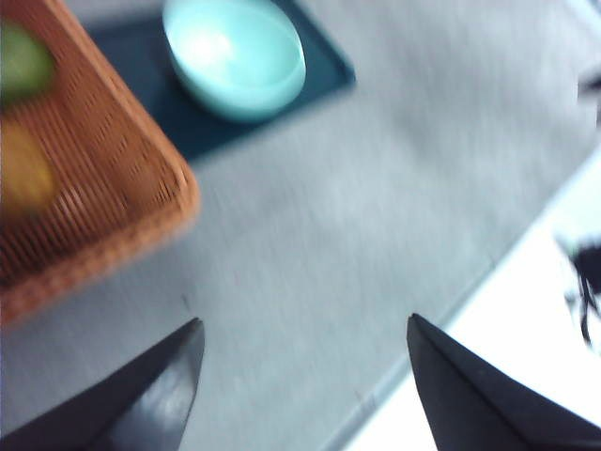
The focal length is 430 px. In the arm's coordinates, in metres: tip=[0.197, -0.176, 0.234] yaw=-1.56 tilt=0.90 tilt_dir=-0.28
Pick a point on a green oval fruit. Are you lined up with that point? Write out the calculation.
Green oval fruit: pixel (28, 63)
Where the gripper would land if lowered vertically: (209, 404)
Offset right in the picture ≈ -0.152 m
Offset up in the picture ≈ 0.204 m
Picture right, in the arm's axes = (cos(yaw), sin(yaw)) = (cos(-1.56), sin(-1.56)) = (0.011, -1.000)
Picture up, in the arm's axes = (-sin(yaw), cos(yaw)) = (1.000, 0.011)
Move = offset right × picture right + offset up × picture up = -0.152 × (0.011, -1.000) + 0.204 × (1.000, 0.011) = (0.202, 0.154) m
New position = tip + move = (0.197, -0.176) + (0.202, 0.154) = (0.399, -0.022) m
Distance to move = √(0.202² + 0.154²) = 0.254 m
Lined up (within 0.02 m)? 0.254 ≥ 0.02, so no
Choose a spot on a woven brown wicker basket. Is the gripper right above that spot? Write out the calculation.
Woven brown wicker basket: pixel (128, 193)
Where the gripper would land if lowered vertically: (209, 404)
Offset right in the picture ≈ -0.078 m
Offset up in the picture ≈ 0.143 m
Picture right, in the arm's axes = (cos(yaw), sin(yaw)) = (cos(-1.56), sin(-1.56)) = (0.011, -1.000)
Picture up, in the arm's axes = (-sin(yaw), cos(yaw)) = (1.000, 0.011)
Move = offset right × picture right + offset up × picture up = -0.078 × (0.011, -1.000) + 0.143 × (1.000, 0.011) = (0.142, 0.080) m
New position = tip + move = (0.197, -0.176) + (0.142, 0.080) = (0.339, -0.096) m
Distance to move = √(0.142² + 0.080²) = 0.163 m
Lined up (within 0.02 m)? 0.163 ≥ 0.02, so no
